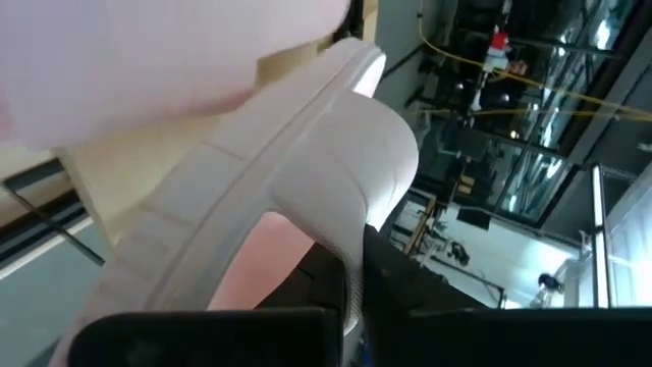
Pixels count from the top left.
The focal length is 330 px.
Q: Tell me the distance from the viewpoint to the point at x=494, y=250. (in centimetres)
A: 439.0 cm
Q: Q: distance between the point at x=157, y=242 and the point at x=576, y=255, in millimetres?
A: 5280 mm
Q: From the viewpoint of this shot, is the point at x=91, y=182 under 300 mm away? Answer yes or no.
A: yes
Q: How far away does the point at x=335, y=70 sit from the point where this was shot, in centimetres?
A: 12.4 cm
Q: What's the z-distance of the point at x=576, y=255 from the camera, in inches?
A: 163.4 in
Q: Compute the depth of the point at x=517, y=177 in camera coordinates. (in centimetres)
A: 447.8 cm
